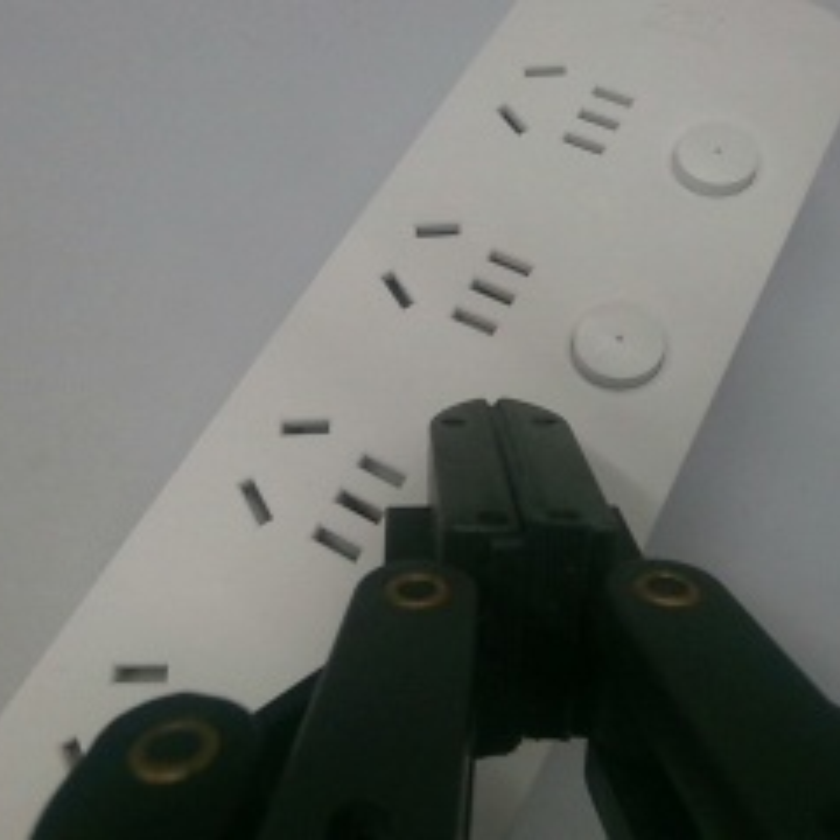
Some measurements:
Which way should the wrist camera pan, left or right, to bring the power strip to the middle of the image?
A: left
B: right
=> B
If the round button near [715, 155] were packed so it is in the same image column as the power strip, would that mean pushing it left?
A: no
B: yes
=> B
